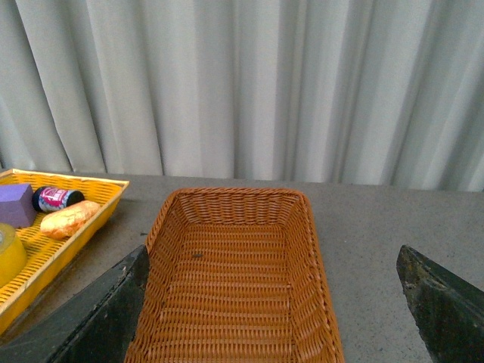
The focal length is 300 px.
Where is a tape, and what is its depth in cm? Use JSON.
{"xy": [12, 252], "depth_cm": 44.2}
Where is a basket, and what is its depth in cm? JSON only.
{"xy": [237, 291], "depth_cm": 41.1}
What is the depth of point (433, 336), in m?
0.082
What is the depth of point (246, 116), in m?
0.664
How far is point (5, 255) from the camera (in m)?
0.431
